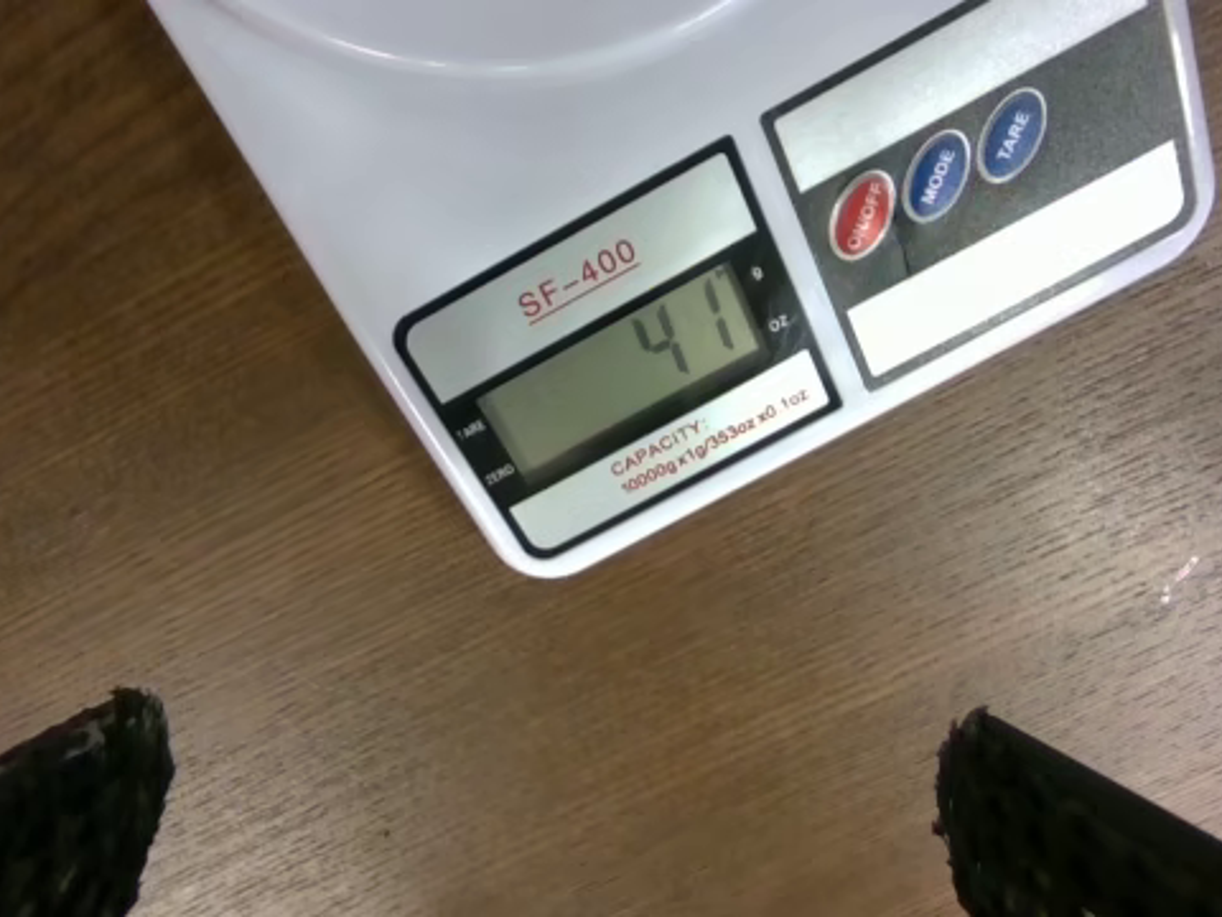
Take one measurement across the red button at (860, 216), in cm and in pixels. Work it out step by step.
Physical span: about 1.6 cm
Edges: (846, 261), (876, 171)
Apparent span = sqrt((876 - 846)^2 + (261 - 171)^2) = 95 px
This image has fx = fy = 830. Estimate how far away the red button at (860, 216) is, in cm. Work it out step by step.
Distance = focal length * physical span / apparent span = 830 * 1.6 / 95 = 14.0 cm
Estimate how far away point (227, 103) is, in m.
0.134
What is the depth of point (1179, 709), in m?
0.203
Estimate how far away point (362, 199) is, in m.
0.139
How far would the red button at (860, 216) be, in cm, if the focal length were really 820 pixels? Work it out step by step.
Distance = focal length * physical span / apparent span = 820 * 1.6 / 95 = 13.8 cm
